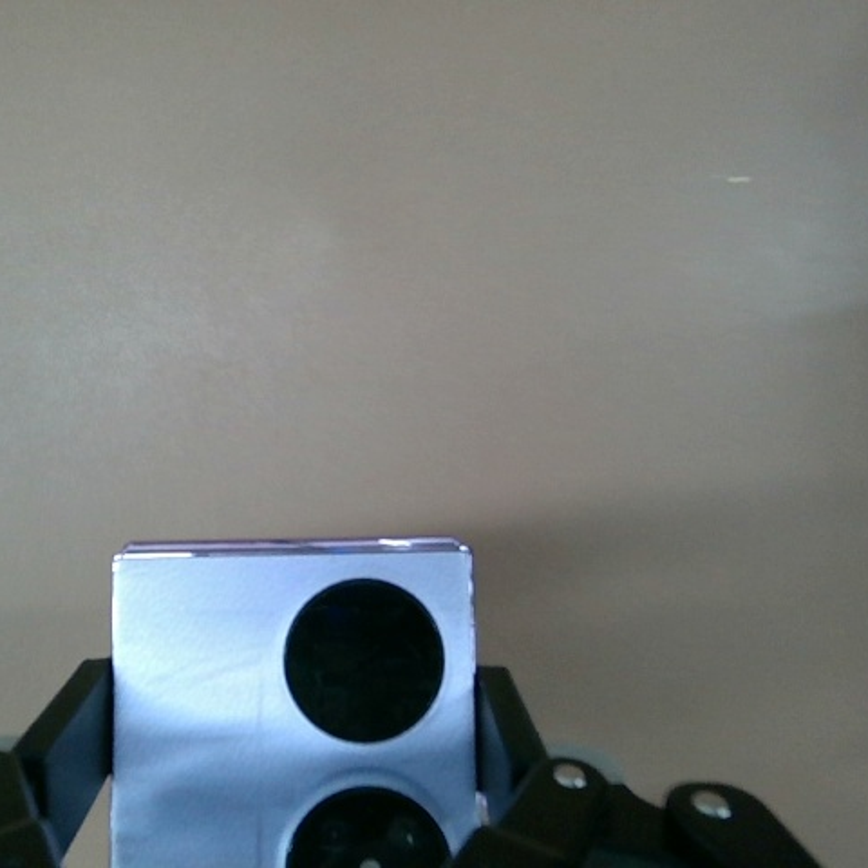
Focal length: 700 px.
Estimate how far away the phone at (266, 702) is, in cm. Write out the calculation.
Physical size ≈ 7.3 cm
Opposite edges: (114, 702), (472, 702)
Size in the image = 472 - 114 = 358 px
Distance = focal length * physical size / size in the image = 700 * 7.3 / 358 = 14.3 cm
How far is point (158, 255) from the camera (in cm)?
31.1
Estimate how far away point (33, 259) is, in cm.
30.9
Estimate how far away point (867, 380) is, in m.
0.322
